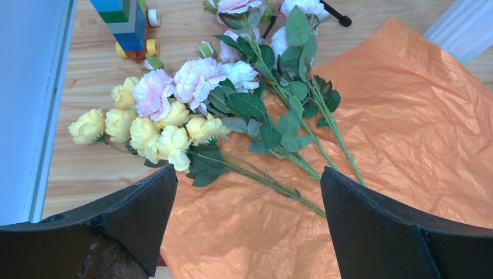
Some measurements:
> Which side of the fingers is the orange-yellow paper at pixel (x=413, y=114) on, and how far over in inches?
right by 10 inches
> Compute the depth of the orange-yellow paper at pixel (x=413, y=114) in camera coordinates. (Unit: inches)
15 inches
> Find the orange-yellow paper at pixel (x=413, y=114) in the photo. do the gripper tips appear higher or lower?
lower
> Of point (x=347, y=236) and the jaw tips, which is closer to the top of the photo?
the jaw tips
